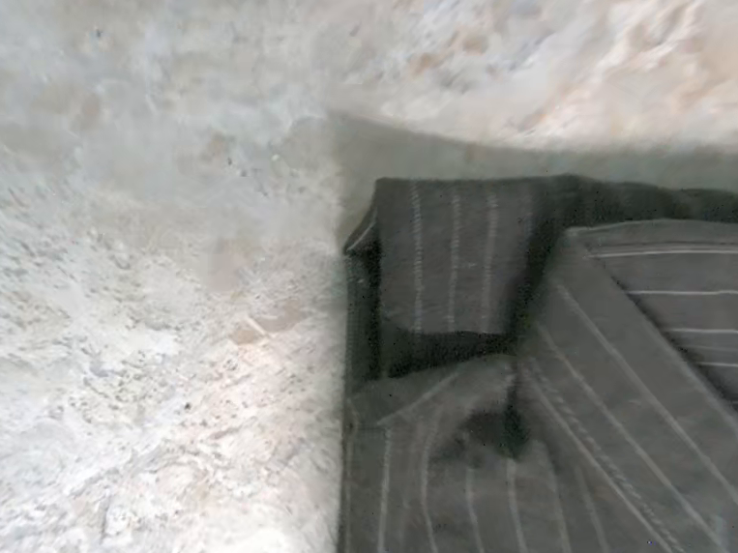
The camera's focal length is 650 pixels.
Estimate the true distance between the spot at pixel (560, 378) and the spot at pixel (702, 363). (in m)

The distance of the spot at pixel (560, 378) from the spot at pixel (702, 363) is about 0.044 metres.

what is distance of the spot at pixel (565, 327) to the camera
(in m)

From where the picture was taken, the spot at pixel (565, 327) is about 0.180 metres away.

how far away is the spot at pixel (575, 278) from the camera in this shot
(in m)

The depth at the spot at pixel (575, 278) is 0.176 metres.

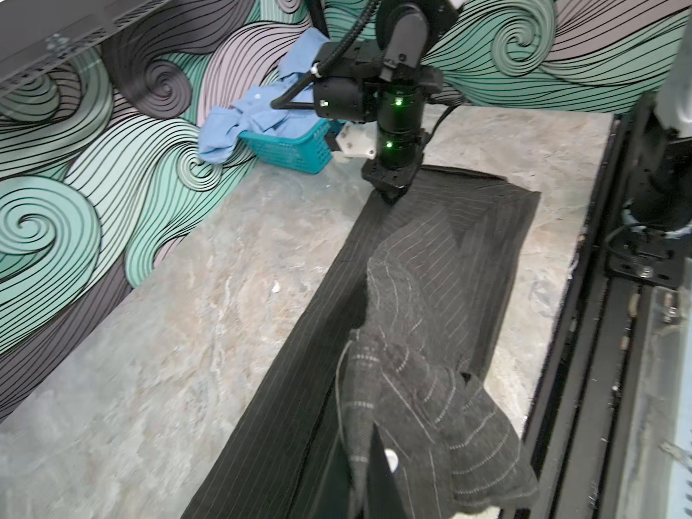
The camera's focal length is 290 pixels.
Estimate the true distance between the spot at pixel (501, 161) and the spot at pixel (282, 455). (in m)

The distance of the spot at pixel (501, 161) from the spot at pixel (282, 455) is about 0.564 metres.

what is distance of the spot at pixel (58, 289) to the camera
(in m)

From where the picture was taken, the spot at pixel (58, 289) is about 0.547 metres away.

how far away is the spot at pixel (282, 455) from the camera in this shot
(in m)

The depth at the spot at pixel (282, 455) is 0.348 metres.

